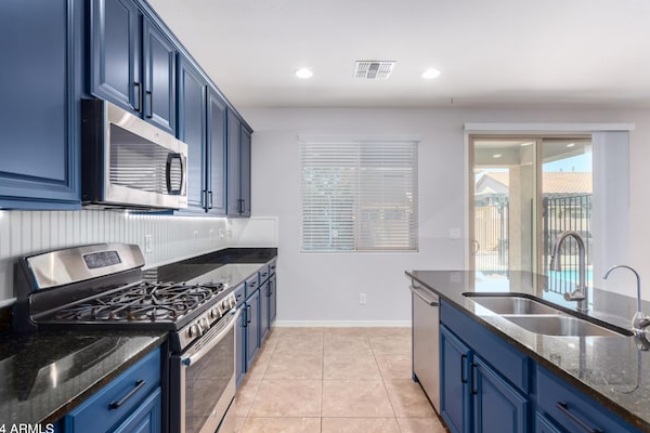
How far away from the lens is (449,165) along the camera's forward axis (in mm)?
4253

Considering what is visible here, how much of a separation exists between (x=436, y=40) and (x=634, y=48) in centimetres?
163

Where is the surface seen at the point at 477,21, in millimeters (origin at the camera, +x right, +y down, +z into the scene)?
(1040, -1335, 2390)

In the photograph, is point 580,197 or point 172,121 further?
point 580,197

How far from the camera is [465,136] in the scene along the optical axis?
13.9ft

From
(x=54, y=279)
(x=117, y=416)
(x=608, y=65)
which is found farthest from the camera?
(x=608, y=65)

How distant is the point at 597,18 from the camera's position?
7.79 ft

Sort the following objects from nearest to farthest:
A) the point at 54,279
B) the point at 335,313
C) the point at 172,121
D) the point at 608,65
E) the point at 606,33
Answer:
1. the point at 54,279
2. the point at 172,121
3. the point at 606,33
4. the point at 608,65
5. the point at 335,313

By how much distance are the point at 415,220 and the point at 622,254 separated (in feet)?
8.07

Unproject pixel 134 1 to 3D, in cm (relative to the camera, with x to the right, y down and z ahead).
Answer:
(-90, -102, 166)

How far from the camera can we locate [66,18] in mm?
1213

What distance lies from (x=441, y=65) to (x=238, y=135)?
2060 mm

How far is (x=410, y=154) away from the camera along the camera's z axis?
14.0 ft

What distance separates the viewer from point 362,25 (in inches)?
96.0

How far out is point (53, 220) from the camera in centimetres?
160

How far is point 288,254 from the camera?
13.9ft

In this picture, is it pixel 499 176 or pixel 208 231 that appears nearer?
pixel 208 231

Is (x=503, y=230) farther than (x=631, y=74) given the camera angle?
Yes

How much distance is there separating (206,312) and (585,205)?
4.63 meters

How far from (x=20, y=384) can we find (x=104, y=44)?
1251mm

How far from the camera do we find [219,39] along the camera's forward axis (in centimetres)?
264

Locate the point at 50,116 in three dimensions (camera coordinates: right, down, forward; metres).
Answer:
(-0.90, -0.33, 1.14)

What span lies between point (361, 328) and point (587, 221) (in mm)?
3070
